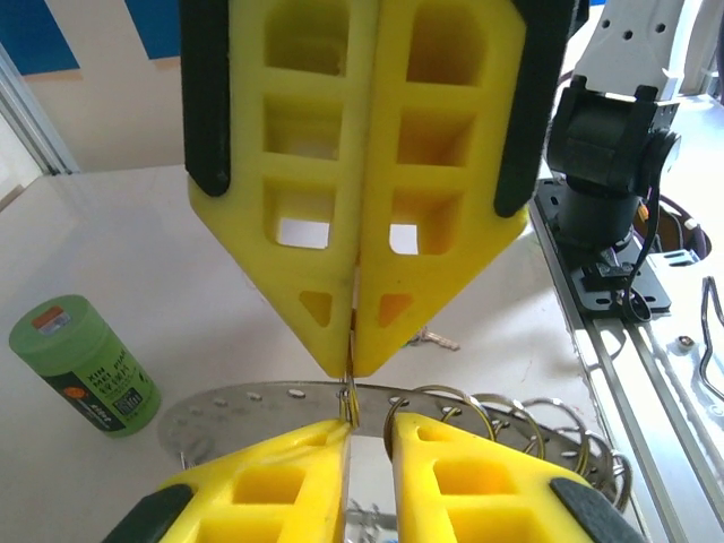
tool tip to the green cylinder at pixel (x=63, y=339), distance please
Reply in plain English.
That's about 25.7 centimeters.
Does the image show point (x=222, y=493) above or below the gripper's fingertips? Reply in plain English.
In the image, point (x=222, y=493) is below the gripper's fingertips.
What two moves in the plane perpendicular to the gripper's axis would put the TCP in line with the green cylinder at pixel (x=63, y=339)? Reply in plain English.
Go 18.7 centimeters left and 8.4 centimeters down.
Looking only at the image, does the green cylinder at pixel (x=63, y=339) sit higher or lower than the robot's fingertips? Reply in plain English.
In the image, the green cylinder at pixel (x=63, y=339) appears higher than the robot's fingertips.
